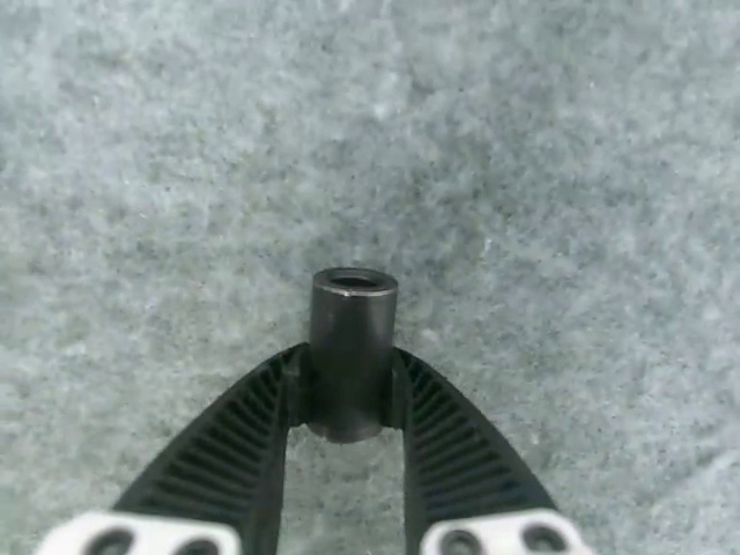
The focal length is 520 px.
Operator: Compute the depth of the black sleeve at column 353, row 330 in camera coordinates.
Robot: 11.1 cm.
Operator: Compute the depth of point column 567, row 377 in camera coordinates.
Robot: 13.8 cm.
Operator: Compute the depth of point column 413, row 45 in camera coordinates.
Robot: 12.5 cm.
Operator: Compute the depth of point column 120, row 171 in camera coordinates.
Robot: 12.5 cm.
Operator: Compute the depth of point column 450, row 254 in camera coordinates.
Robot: 13.2 cm.
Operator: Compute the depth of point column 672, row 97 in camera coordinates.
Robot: 13.0 cm.
